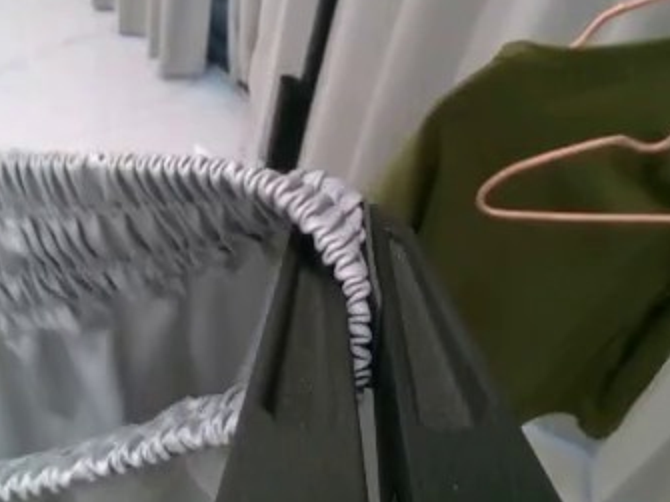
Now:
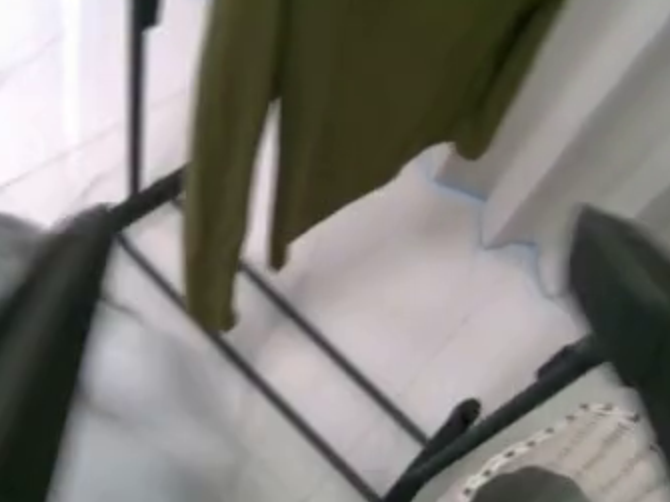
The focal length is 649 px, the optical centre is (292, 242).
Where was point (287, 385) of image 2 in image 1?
out of view
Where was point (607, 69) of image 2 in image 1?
out of view
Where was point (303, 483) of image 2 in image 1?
out of view
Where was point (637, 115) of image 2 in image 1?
out of view
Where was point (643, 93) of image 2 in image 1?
out of view
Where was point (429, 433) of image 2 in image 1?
out of view
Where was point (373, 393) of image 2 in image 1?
out of view
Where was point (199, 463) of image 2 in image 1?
out of view
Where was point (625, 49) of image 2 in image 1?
out of view
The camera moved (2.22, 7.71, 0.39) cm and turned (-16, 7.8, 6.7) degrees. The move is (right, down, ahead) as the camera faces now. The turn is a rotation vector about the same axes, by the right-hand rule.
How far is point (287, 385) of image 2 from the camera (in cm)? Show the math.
Same point in image 1: out of view, so can't triangulate
Depth by eye ≈ 113.4 cm
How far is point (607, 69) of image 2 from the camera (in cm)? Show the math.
Same point in image 1: out of view, so can't triangulate
Depth by eye ≈ 106.0 cm
